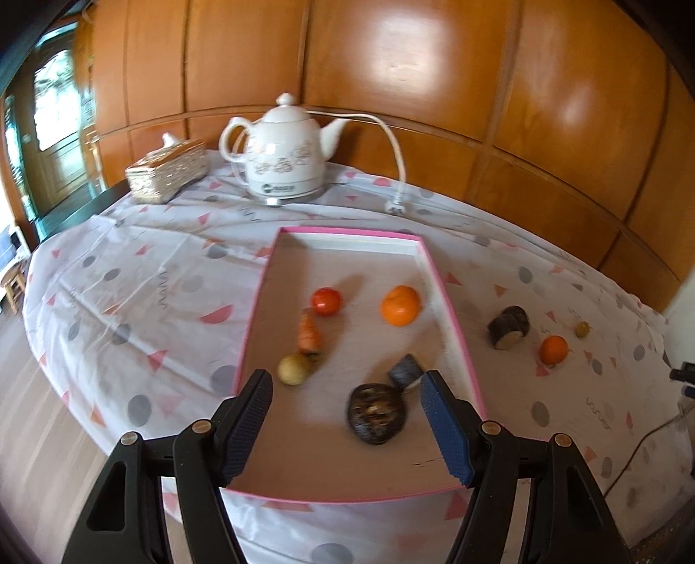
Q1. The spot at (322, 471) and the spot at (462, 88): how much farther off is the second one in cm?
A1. 15.9 centimetres

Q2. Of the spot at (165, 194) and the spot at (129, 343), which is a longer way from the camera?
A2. the spot at (165, 194)

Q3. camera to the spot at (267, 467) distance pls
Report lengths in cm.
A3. 15.9 centimetres

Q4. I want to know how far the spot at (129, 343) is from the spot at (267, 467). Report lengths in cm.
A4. 19.4 centimetres

